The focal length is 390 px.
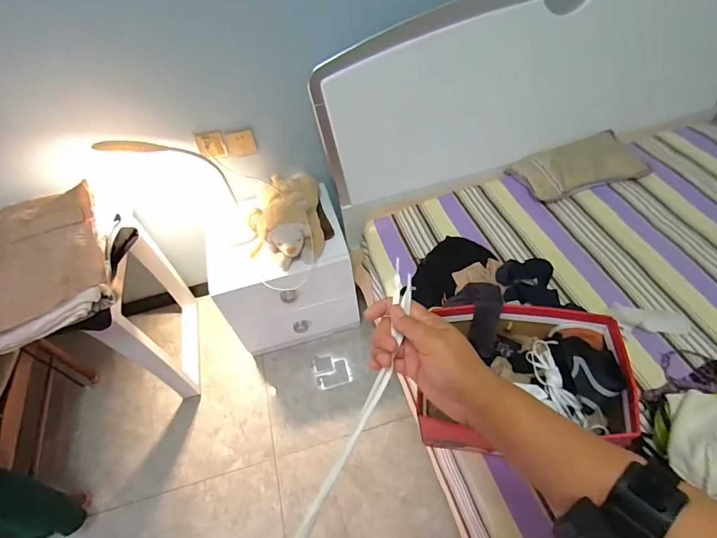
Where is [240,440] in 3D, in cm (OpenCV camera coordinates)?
(-42.0, 61.0, 139.5)

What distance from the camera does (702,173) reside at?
1426 millimetres

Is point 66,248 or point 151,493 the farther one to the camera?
point 151,493

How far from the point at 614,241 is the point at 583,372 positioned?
0.669 m

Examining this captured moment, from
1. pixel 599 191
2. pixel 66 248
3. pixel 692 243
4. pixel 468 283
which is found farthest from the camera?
pixel 599 191

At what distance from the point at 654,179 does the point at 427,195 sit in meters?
0.800

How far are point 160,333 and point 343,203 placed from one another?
1008 millimetres

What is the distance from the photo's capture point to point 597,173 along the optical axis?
1.381 metres

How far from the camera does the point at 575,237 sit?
1.281m

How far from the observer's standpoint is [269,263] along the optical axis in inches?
50.16

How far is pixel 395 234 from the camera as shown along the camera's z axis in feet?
4.341

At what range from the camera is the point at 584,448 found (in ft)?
1.005

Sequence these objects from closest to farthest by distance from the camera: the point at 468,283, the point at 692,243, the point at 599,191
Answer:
the point at 468,283 → the point at 692,243 → the point at 599,191

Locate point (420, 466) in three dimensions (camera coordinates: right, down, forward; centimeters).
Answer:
(20.9, 66.2, 131.8)

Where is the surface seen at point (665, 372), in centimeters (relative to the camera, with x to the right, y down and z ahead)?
(76.2, 25.8, 97.6)

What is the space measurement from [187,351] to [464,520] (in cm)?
118.0

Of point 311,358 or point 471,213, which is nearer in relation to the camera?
point 471,213

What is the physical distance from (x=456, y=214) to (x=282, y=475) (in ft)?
3.498

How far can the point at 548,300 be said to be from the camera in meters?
1.083

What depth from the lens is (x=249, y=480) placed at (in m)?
1.321

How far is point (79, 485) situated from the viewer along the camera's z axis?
1.341 meters

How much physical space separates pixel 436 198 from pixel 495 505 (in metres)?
0.961

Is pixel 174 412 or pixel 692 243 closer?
pixel 692 243
